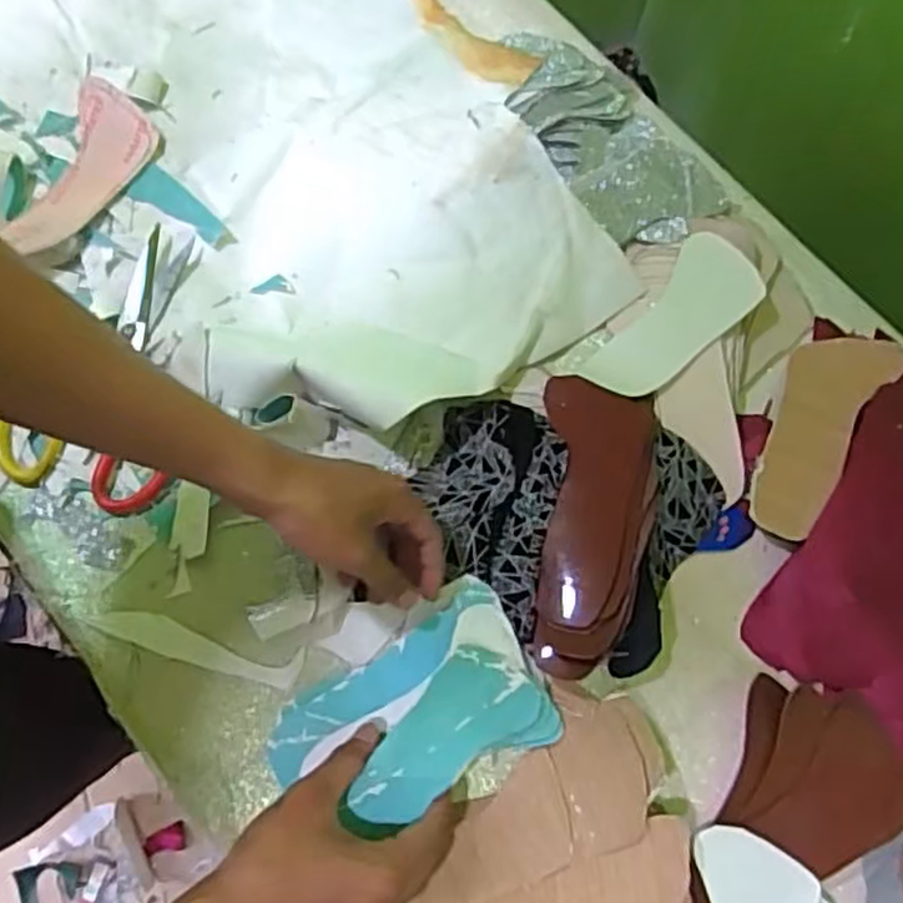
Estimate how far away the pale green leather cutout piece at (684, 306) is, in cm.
60.0
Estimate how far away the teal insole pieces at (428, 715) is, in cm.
51.3
